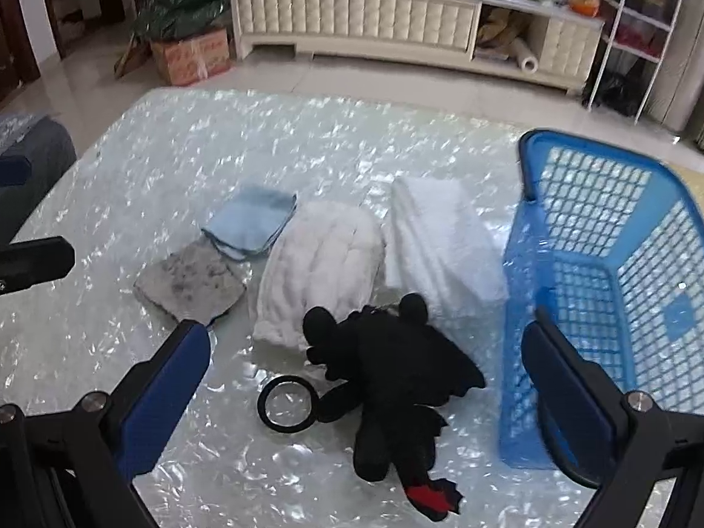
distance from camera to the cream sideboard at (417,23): 142.5 centimetres.
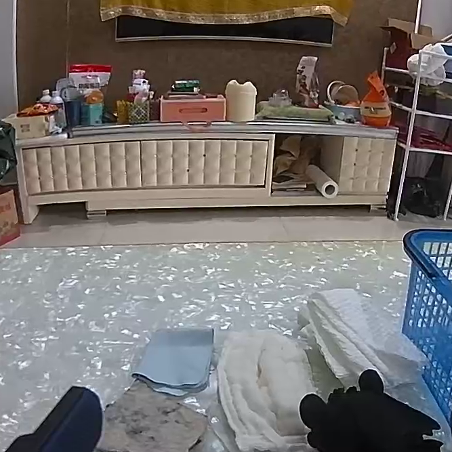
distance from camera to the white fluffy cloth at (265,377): 38.2 centimetres.
